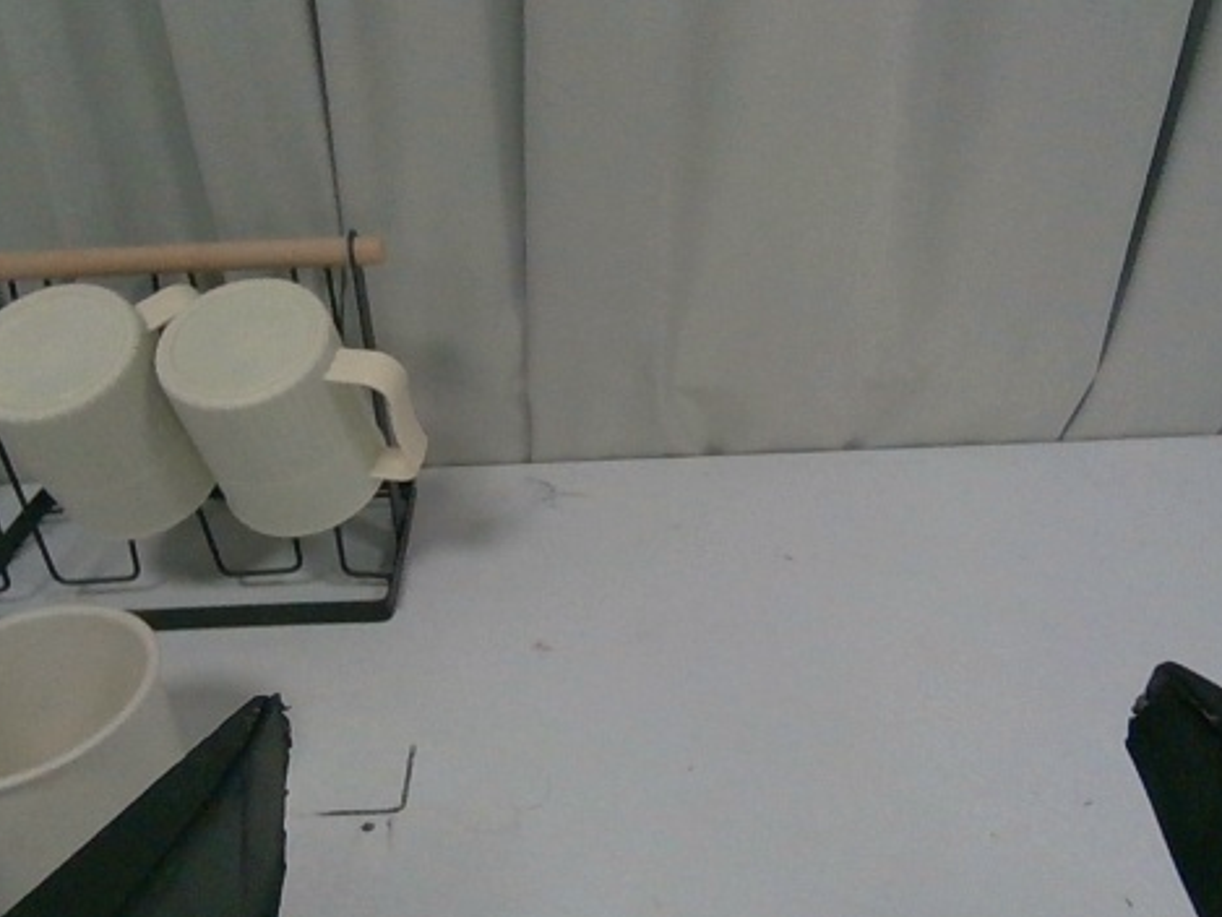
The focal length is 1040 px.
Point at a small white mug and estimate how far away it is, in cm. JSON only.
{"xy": [58, 366], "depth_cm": 42.7}
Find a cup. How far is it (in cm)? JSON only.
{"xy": [29, 728], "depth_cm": 40.6}
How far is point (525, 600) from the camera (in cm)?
53.8
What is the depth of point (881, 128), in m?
0.523
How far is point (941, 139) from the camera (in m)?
0.526
